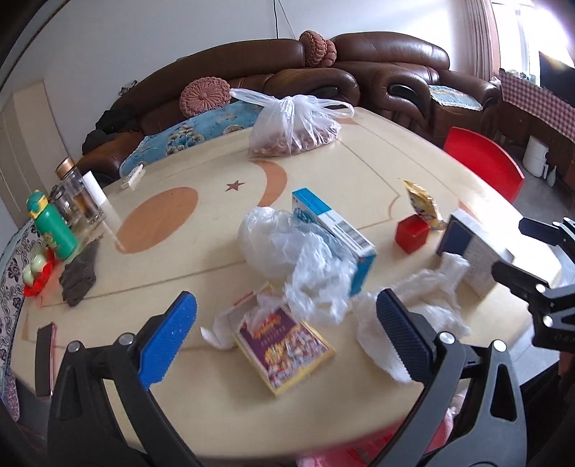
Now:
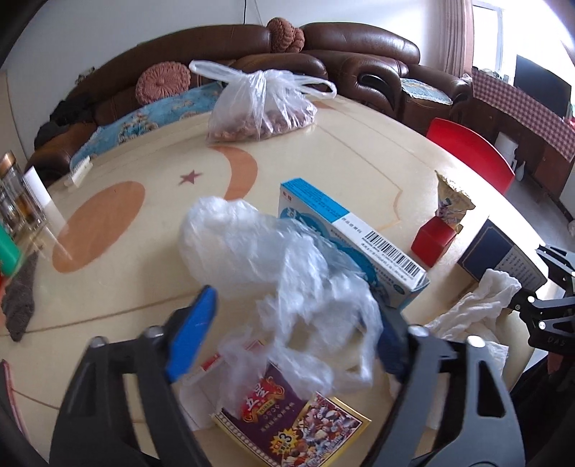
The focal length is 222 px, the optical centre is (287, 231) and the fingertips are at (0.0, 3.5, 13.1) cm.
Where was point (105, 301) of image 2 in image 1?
[165, 271]
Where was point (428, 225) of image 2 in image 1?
[406, 221]
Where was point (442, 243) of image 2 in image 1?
[413, 234]
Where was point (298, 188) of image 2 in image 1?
[302, 194]
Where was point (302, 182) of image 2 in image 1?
[306, 190]
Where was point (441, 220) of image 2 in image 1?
[418, 217]
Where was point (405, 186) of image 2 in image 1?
[403, 191]
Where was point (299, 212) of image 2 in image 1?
[302, 210]
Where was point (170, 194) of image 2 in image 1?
[219, 198]
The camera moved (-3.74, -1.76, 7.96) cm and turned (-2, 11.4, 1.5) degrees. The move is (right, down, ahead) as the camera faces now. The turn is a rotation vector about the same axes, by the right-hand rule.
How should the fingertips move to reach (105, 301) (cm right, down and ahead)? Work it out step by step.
In image 1: (165, 271)
Lens distortion: too large to triangulate
Estimated depth ≈ 15.6 cm
Right of the camera ≈ -18.2 cm
Down from the camera ≈ 7.0 cm
Offset = (right, down, depth) - fingertips = (-18.2, 7.0, 15.6) - (0.0, 3.5, 13.1) = (-18.2, 3.5, 2.5) cm
If I closed now, would that point be between the fingertips? no
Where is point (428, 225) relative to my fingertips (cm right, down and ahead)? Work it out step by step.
In image 1: (406, 221)
Lens distortion: too large to triangulate
Estimated depth ≈ 16.3 cm
Right of the camera ≈ 12.1 cm
Down from the camera ≈ -0.5 cm
Offset = (right, down, depth) - fingertips = (12.1, -0.5, 16.3) - (0.0, 3.5, 13.1) = (12.1, -4.0, 3.2) cm
If I closed now, would that point be between the fingertips? no
